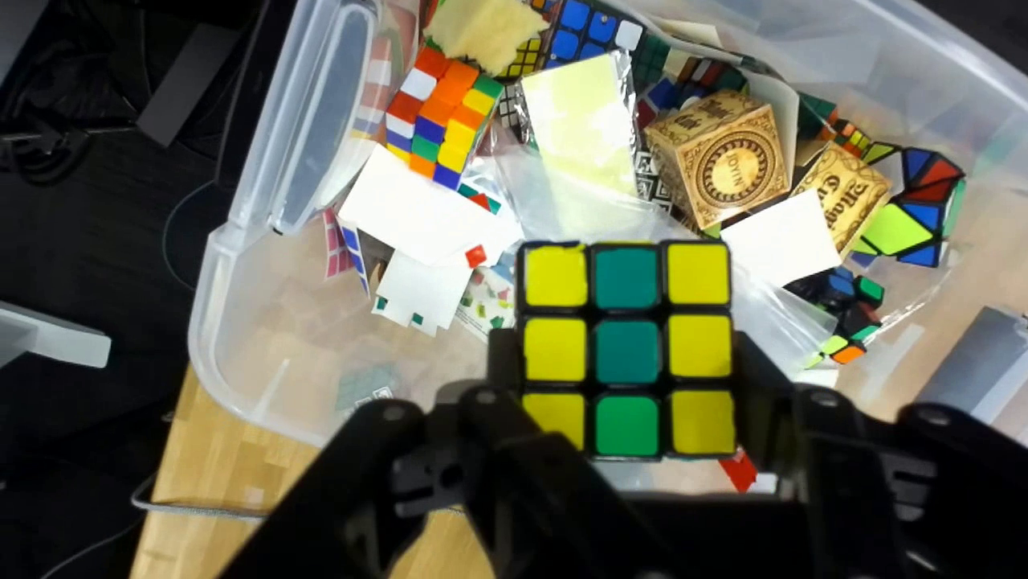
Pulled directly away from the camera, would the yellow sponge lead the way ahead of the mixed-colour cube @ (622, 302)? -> Yes.
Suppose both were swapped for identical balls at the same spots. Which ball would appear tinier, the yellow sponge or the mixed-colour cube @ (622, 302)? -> The yellow sponge.
